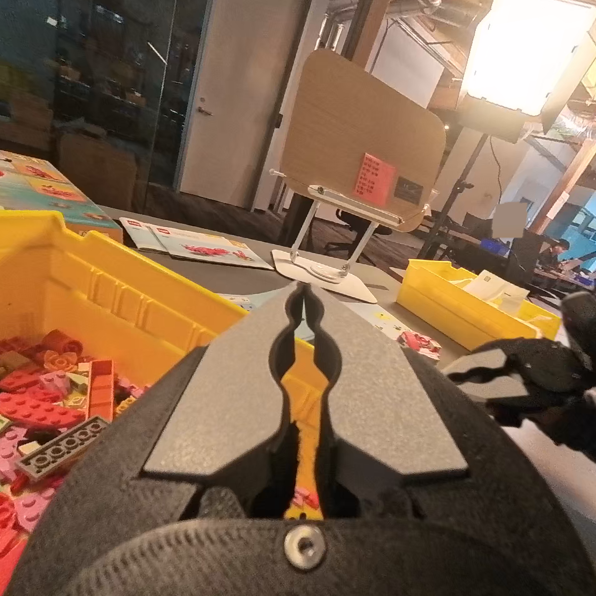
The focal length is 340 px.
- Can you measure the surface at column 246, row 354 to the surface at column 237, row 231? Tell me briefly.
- Close to 3452 mm.
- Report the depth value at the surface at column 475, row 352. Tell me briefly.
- Roughly 383 mm.
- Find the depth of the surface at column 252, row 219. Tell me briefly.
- The camera is 4123 mm from the surface at column 252, row 219.
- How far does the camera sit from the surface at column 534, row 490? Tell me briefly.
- The depth is 58 mm.
